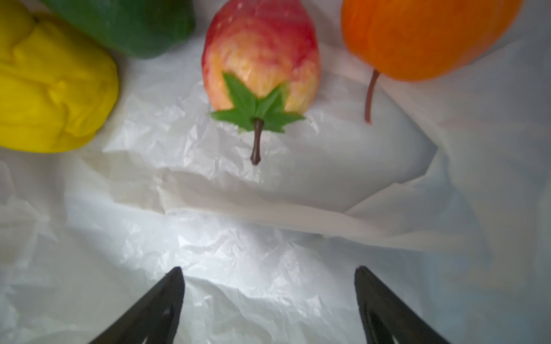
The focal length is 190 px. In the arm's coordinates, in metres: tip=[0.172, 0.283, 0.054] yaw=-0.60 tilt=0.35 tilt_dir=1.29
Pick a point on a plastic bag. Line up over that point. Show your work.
Plastic bag: pixel (161, 195)
Spot straight below the gripper: (278, 234)
Error right in the image: about -0.087 m
Error up in the image: about 0.025 m
Image right, in the arm's axes = (cos(yaw), sin(yaw)) = (cos(-0.60), sin(-0.60)) = (0.825, -0.565)
Image up, in the arm's axes = (-sin(yaw), cos(yaw)) = (0.565, 0.825)
Move = error right * image right + error up * image up = -0.087 * (0.825, -0.565) + 0.025 * (0.565, 0.825) = (-0.058, 0.070) m
New position = tip + move = (0.172, 0.283) + (-0.058, 0.070) = (0.114, 0.353) m
Length of the move = sqrt((-0.058)^2 + 0.070^2) = 0.091 m
Lined up before moving (within 0.02 m)? 0.091 >= 0.02, so no
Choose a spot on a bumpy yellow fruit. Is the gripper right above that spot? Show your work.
Bumpy yellow fruit: pixel (58, 70)
Spot straight below the gripper: (278, 234)
Error right in the image: about -0.120 m
Error up in the image: about 0.098 m
Image right, in the arm's axes = (cos(yaw), sin(yaw)) = (cos(-0.60), sin(-0.60)) = (0.825, -0.565)
Image up, in the arm's axes = (-sin(yaw), cos(yaw)) = (0.565, 0.825)
Move = error right * image right + error up * image up = -0.120 * (0.825, -0.565) + 0.098 * (0.565, 0.825) = (-0.044, 0.149) m
New position = tip + move = (0.172, 0.283) + (-0.044, 0.149) = (0.128, 0.432) m
Length of the move = sqrt((-0.044)^2 + 0.149^2) = 0.155 m
Lined up (within 0.02 m)? 0.155 >= 0.02, so no
